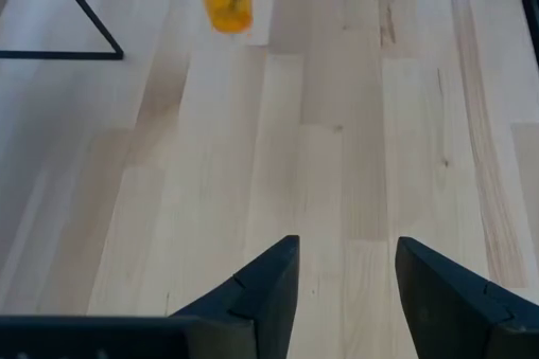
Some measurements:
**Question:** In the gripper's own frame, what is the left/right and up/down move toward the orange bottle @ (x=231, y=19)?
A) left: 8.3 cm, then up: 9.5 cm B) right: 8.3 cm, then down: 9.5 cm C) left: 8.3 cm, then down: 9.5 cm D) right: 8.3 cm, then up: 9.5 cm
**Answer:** A)

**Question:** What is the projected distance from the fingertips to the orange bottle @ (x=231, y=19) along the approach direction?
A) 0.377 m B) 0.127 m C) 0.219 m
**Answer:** C)

